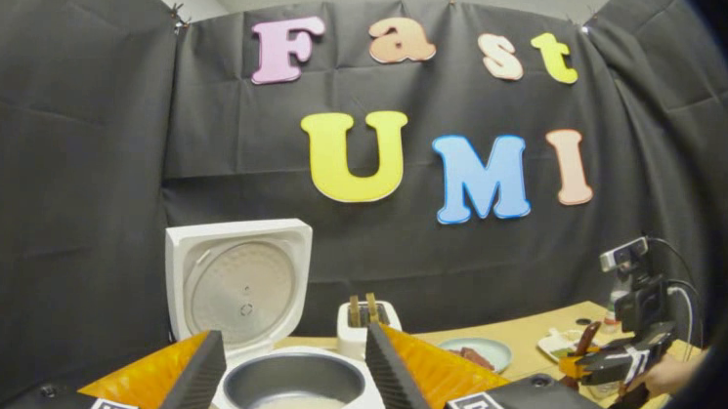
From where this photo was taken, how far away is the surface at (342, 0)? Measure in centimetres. 109.2 centimetres
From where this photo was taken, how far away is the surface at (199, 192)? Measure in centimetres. 98.1 centimetres
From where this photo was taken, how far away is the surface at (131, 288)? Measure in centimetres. 74.0 centimetres
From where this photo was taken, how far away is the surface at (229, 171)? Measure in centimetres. 99.5 centimetres
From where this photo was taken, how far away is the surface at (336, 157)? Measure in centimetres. 101.8 centimetres
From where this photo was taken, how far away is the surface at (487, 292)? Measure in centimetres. 99.4 centimetres
